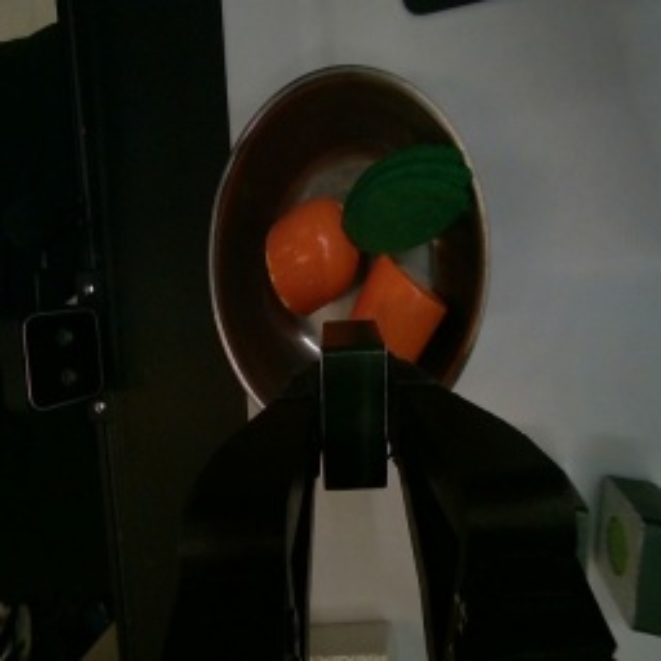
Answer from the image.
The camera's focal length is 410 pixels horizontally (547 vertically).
- In this picture, how far from the camera is the pot near (246, 182)? Give it in cm. Number only.
= 19.8
